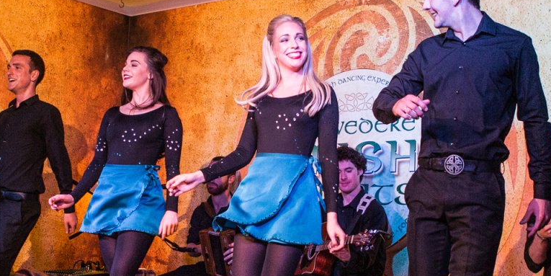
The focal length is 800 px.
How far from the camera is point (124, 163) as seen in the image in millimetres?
4165

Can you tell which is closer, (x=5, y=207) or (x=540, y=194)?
(x=540, y=194)

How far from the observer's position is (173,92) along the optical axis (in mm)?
7545

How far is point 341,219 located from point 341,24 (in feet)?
6.06

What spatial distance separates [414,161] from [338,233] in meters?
2.99

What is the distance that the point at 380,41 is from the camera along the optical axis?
252 inches

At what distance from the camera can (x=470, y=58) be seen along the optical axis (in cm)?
318

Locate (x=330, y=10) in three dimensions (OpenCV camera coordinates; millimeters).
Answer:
(458, -1062, 6710)

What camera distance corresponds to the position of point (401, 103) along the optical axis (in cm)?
300

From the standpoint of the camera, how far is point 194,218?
6456mm

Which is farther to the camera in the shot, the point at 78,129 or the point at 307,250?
the point at 78,129

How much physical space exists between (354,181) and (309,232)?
7.86 ft

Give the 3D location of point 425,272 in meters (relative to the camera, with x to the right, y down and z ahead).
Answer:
(0.57, 0.51, 3.09)

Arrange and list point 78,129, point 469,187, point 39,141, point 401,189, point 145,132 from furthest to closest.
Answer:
point 78,129 > point 401,189 > point 39,141 > point 145,132 > point 469,187

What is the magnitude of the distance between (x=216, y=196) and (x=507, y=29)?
3567 mm

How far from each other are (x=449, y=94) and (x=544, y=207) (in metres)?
0.55

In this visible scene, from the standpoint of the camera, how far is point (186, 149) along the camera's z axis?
7.37 m

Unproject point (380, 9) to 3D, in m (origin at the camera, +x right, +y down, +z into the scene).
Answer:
(0.83, -1.02, 6.44)

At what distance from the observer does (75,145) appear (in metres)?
7.36

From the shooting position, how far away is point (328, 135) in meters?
3.45

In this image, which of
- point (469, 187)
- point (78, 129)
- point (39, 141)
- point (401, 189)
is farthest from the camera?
point (78, 129)

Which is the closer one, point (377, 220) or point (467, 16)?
point (467, 16)

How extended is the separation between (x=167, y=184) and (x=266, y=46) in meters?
0.80
